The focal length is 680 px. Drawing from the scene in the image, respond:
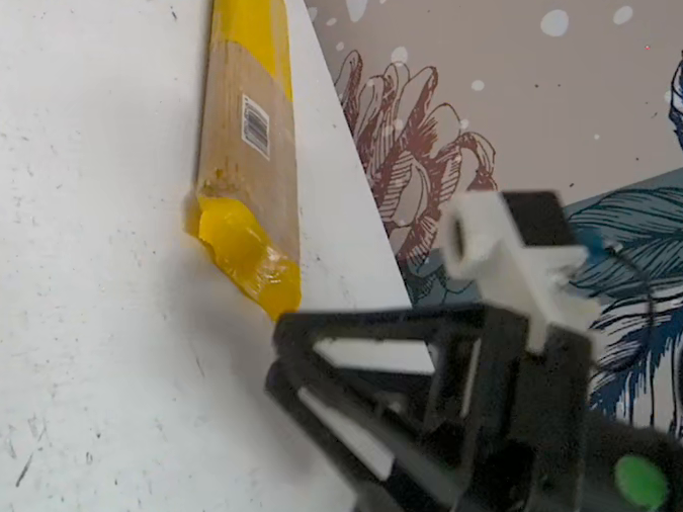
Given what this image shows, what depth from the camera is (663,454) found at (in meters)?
0.293

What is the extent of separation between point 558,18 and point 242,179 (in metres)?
0.456

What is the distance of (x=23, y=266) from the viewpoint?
23.3cm

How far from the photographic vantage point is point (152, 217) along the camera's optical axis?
12.86 inches

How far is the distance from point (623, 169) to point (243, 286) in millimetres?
436

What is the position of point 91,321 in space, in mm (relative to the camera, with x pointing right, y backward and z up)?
(-97, -262, -26)

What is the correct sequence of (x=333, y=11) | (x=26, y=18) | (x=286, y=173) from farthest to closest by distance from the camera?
(x=333, y=11), (x=286, y=173), (x=26, y=18)

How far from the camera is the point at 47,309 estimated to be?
0.785ft

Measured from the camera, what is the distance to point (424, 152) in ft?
2.506

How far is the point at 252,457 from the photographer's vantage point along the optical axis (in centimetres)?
34.7

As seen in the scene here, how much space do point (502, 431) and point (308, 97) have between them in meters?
0.405

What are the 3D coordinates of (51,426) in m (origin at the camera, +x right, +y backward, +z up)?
(-0.098, -0.227, -0.056)

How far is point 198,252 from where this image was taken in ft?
1.175

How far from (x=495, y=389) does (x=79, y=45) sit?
0.220 meters

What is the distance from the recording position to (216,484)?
313 millimetres

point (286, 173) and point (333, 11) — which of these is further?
point (333, 11)

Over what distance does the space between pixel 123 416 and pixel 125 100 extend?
150 mm

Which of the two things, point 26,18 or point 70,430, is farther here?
point 26,18

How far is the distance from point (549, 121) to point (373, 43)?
0.616 feet

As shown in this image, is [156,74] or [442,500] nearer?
[442,500]

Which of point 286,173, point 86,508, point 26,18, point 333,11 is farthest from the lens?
point 333,11

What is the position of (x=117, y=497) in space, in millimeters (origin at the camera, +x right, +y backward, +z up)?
(-81, -251, -82)

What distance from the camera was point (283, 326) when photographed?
0.945 feet
